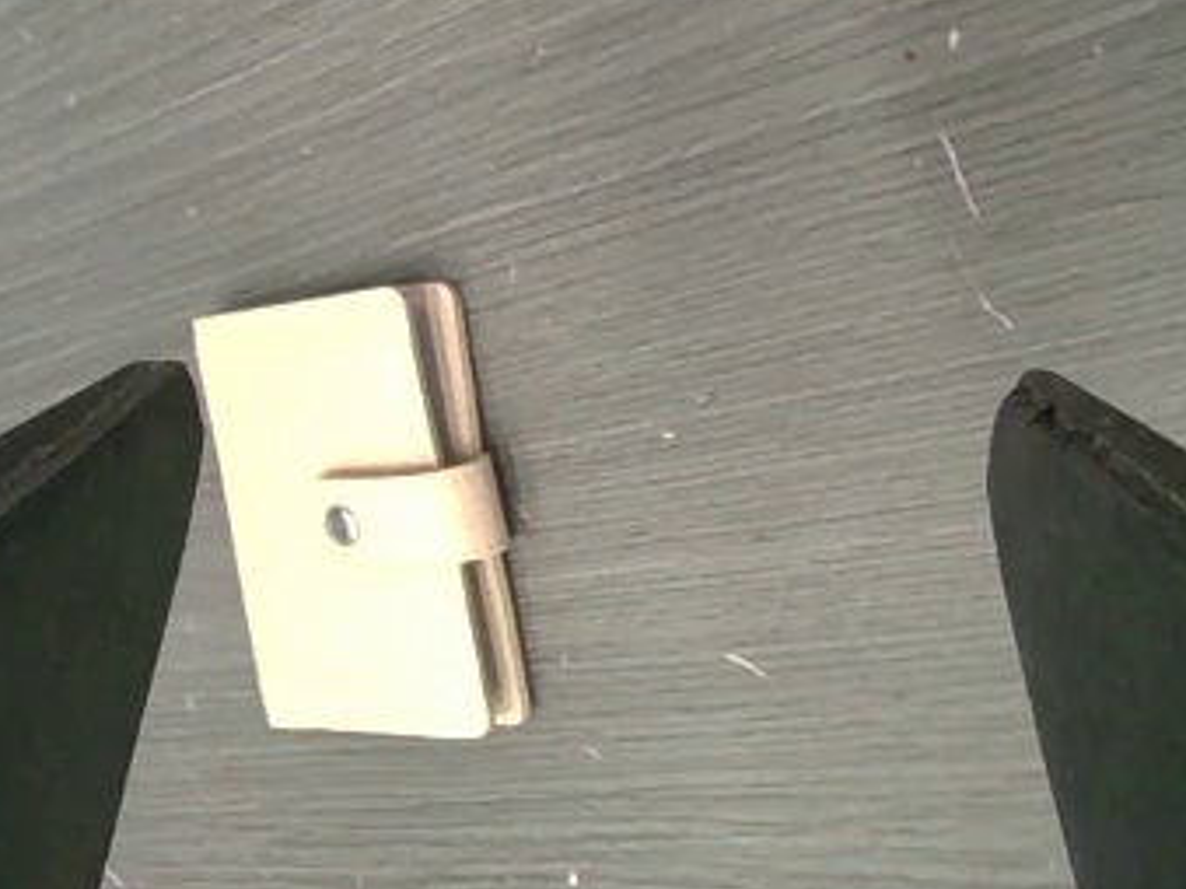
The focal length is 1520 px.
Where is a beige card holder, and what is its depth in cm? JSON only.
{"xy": [337, 379], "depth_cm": 35.1}
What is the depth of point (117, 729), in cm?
12.8
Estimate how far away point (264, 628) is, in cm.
37.5
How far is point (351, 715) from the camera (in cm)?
36.2
